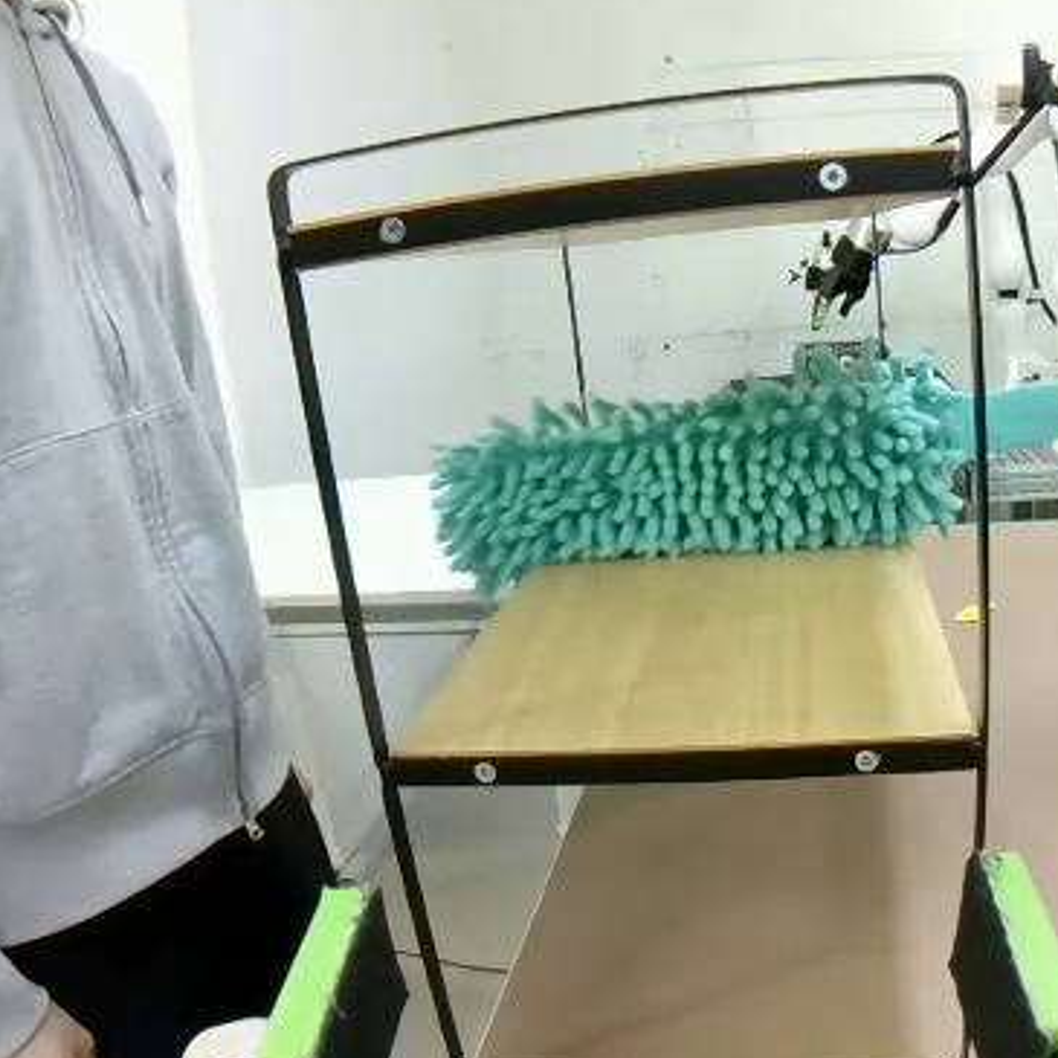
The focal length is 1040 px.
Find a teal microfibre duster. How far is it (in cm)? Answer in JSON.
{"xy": [833, 456], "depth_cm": 47.4}
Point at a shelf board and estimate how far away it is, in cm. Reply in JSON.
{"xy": [781, 189], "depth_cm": 26.8}
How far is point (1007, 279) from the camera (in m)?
2.54
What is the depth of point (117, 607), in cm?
53.3
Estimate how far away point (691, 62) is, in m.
3.00
